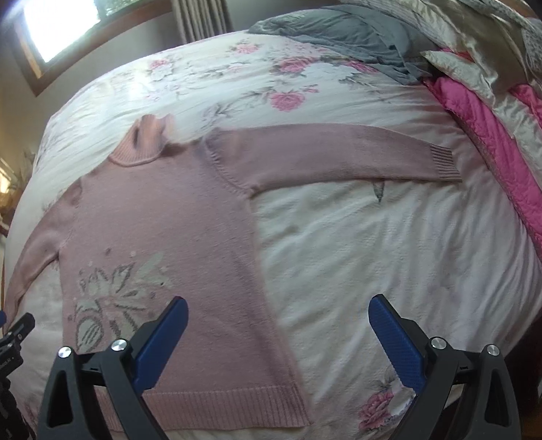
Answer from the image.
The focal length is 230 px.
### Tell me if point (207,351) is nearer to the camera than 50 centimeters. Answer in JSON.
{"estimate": true}

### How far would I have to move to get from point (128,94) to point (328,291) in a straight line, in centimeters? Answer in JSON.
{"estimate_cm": 86.1}

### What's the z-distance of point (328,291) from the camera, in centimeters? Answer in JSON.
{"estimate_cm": 29.5}

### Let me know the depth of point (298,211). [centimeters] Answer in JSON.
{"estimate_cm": 35.1}

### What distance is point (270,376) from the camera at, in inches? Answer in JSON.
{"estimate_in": 9.8}

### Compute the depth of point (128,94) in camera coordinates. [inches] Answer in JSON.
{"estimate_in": 23.3}

